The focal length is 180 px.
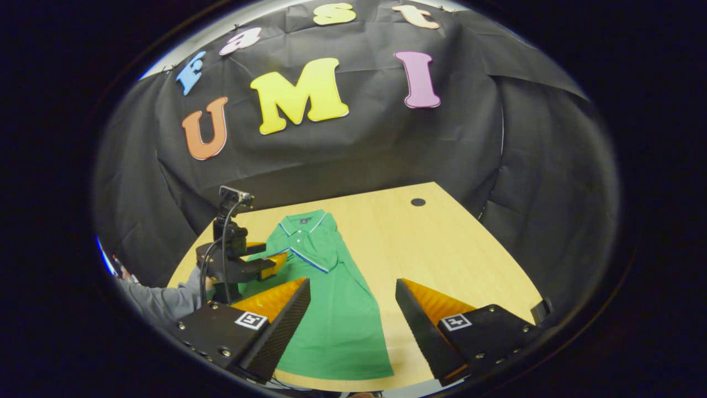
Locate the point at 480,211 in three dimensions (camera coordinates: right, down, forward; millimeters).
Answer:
(714, 52, 813)

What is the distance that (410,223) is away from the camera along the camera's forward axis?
1.725ft

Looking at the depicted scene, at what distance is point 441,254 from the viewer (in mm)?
393

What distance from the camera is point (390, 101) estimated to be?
1.813 feet

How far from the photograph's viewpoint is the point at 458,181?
2.402 ft

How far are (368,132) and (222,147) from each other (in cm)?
63.9

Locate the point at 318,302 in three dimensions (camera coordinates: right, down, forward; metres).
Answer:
(-0.078, 0.244, 0.327)

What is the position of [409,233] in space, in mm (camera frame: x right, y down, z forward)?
(160, 97, 487)

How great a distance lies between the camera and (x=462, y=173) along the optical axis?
71.1 cm

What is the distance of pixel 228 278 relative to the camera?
0.20m

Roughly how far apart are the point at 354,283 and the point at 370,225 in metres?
0.23

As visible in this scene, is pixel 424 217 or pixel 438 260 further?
pixel 424 217

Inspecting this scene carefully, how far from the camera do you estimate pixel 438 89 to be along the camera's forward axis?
1.676ft

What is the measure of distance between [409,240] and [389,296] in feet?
0.63

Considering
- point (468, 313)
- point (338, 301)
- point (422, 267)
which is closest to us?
point (468, 313)

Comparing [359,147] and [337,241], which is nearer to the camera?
[337,241]

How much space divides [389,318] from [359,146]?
0.63 metres

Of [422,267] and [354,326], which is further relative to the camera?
[422,267]

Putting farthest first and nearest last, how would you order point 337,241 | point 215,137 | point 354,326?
1. point 215,137
2. point 337,241
3. point 354,326

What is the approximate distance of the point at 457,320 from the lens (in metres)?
0.06

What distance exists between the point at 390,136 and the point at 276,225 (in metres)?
0.58

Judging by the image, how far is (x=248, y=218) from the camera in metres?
0.71

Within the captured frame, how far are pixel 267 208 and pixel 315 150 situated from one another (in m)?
0.38
